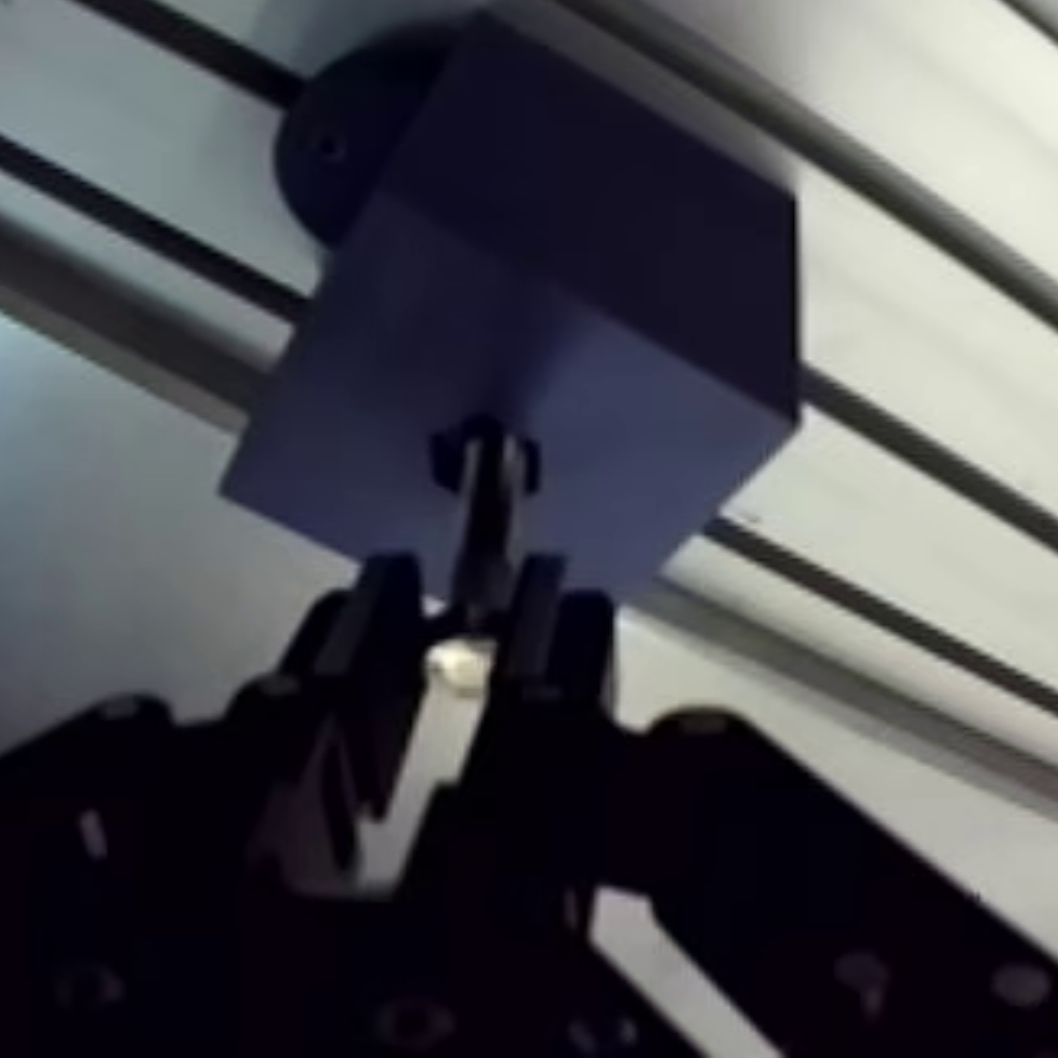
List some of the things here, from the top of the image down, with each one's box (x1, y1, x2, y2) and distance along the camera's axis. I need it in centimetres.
- dark blue box: [224, 19, 802, 594], 18.3 cm
- dark blue round part: [273, 26, 454, 247], 22.9 cm

